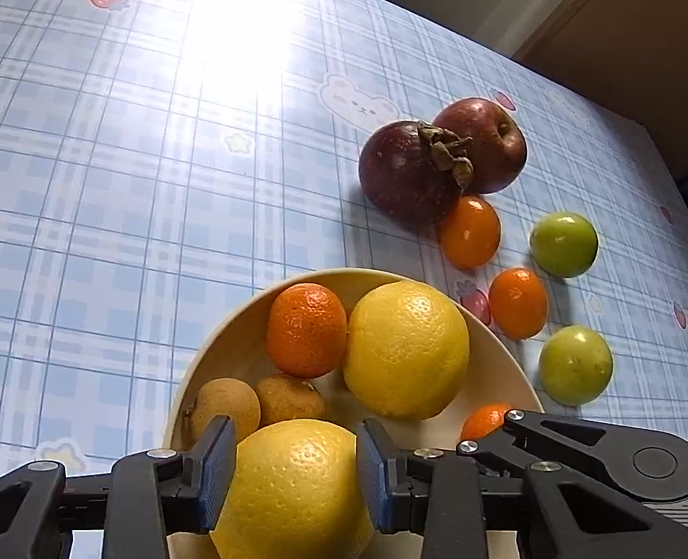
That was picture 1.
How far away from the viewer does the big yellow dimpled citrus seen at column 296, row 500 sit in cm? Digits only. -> 13.9
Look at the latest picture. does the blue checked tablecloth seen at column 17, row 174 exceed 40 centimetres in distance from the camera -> Nope.
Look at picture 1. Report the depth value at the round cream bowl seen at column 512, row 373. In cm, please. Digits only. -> 27.1
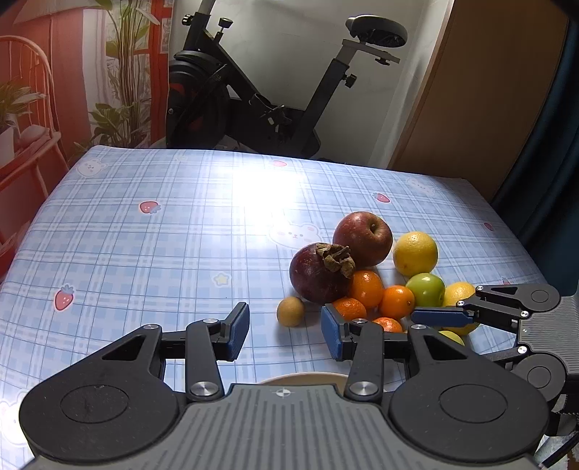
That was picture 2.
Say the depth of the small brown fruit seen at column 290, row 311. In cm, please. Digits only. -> 22.9
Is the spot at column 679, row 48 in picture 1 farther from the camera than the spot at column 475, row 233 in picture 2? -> Yep.
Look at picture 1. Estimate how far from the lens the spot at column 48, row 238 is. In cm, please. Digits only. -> 20.3
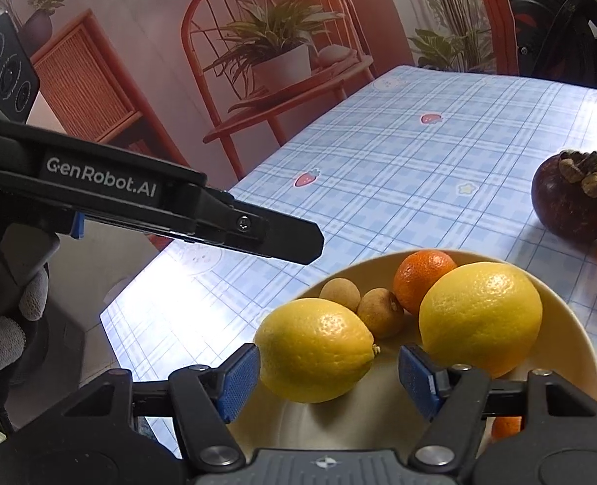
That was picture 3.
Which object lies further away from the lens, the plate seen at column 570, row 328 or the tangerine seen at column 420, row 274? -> tangerine
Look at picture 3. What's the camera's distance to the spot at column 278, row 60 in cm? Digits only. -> 79.8
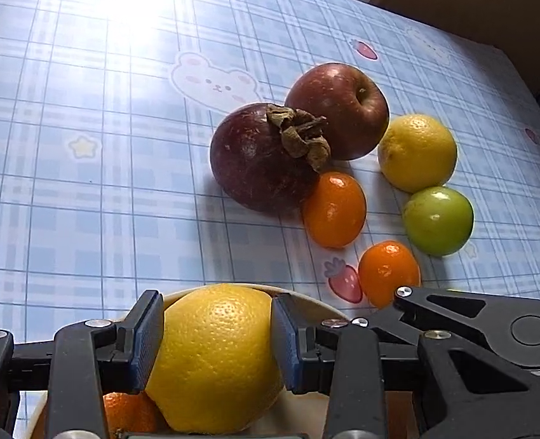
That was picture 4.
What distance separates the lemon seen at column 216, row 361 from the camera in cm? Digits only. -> 14.4
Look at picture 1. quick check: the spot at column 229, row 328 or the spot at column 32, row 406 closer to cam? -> spot at column 32, row 406
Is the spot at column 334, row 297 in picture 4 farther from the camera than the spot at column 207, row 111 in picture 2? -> Nope.
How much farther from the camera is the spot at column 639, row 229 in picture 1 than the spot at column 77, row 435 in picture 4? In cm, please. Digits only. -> 43.7
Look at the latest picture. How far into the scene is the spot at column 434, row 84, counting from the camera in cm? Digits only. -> 46.4
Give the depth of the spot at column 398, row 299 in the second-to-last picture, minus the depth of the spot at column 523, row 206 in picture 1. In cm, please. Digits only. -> -19.6
